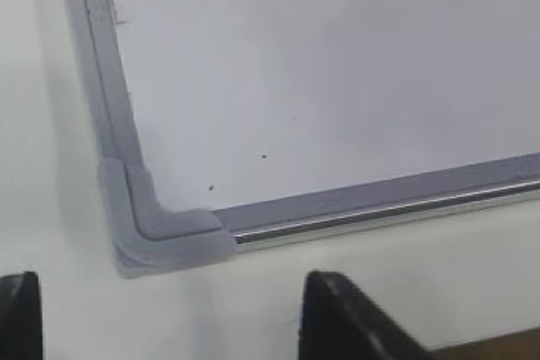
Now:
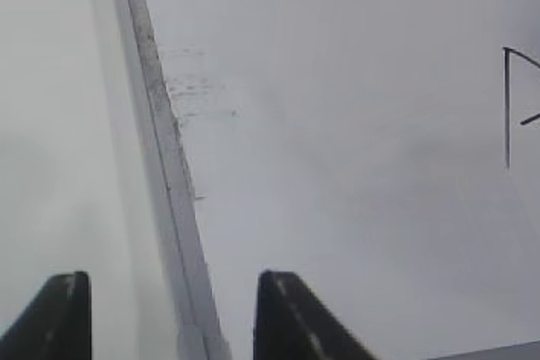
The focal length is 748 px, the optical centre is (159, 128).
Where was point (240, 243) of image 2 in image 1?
[164, 71]
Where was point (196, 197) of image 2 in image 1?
[117, 21]
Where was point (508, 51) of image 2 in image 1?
out of view
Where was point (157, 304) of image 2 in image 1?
[77, 134]
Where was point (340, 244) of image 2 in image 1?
[268, 72]
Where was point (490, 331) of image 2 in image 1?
[409, 158]
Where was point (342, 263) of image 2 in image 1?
[269, 91]
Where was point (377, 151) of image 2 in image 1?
out of view
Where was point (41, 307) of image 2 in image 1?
on the gripper
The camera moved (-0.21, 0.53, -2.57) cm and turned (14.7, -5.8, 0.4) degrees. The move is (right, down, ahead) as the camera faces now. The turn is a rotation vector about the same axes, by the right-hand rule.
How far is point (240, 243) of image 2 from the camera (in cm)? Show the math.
Same point in image 1: (164, 71)
Lens distortion: small
Without the rotation = (164, 71) rotated by (-14.7, 5.8, -0.4) degrees = (241, 265)
Disparity in y = 265 - 243 = 22 px
Pixels from centre = 265 - 128 = 137 px
Depth = (focal length · move down - pixels from centre · move ahead) / disparity = (748 · 0.53 - 137 · (-2.57)) / 22 = (396.44 - (-352.09)) / 22 = 748.53 / 22 = 34.0 cm
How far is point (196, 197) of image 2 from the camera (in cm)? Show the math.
Same point in image 1: (117, 21)
Lens distortion: small
Without the rotation = (117, 21) rotated by (-14.7, 5.8, -0.4) degrees = (193, 214)
Disparity in y = 214 - 197 = 17 px
Pixels from centre = 214 - 128 = 86 px
Depth = (focal length · move down - pixels from centre · move ahead) / disparity = (748 · 0.53 - 86 · (-2.57)) / 17 = (396.44 - (-221.02)) / 17 = 617.46 / 17 = 36.3 cm
